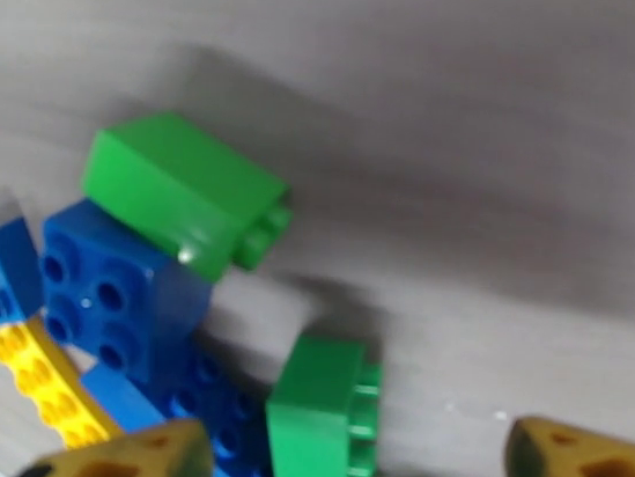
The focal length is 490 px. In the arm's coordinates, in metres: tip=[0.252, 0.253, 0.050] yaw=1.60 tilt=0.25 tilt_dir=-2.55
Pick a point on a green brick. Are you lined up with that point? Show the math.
Green brick: pixel (324, 435)
Spot straight below the gripper: (392, 347)
Offset right in the picture ≈ -0.012 m
Offset up in the picture ≈ -0.007 m
Picture right, in the arm's axes = (cos(yaw), sin(yaw)) = (cos(1.60), sin(1.60)) = (-0.029, 1.000)
Picture up, in the arm's axes = (-sin(yaw), cos(yaw)) = (-1.000, -0.029)
Move = offset right · picture right + offset up · picture up = -0.012 · (-0.029, 1.000) + (-0.007) · (-1.000, -0.029) = (0.007, -0.012) m
Goal = tip + move = (0.252, 0.253) + (0.007, -0.012) = (0.259, 0.241) m
Distance to move = √(0.007² + (-0.012)²) = 0.014 m
Lined up (within 0.02 m)? 0.014 < 0.02, so yes
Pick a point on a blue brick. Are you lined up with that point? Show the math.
Blue brick: pixel (119, 296)
Spot straight below the gripper: (392, 347)
Offset right in the picture ≈ -0.054 m
Offset up in the picture ≈ 0.029 m
Picture right, in the arm's axes = (cos(yaw), sin(yaw)) = (cos(1.60), sin(1.60)) = (-0.029, 1.000)
Picture up, in the arm's axes = (-sin(yaw), cos(yaw)) = (-1.000, -0.029)
Move = offset right · picture right + offset up · picture up = -0.054 · (-0.029, 1.000) + 0.029 · (-1.000, -0.029) = (-0.027, -0.055) m
Goal = tip + move = (0.252, 0.253) + (-0.027, -0.055) = (0.225, 0.198) m
Distance to move = √((-0.027)² + (-0.055)²) = 0.061 m
Lined up (within 0.02 m)? 0.061 ≥ 0.02, so no
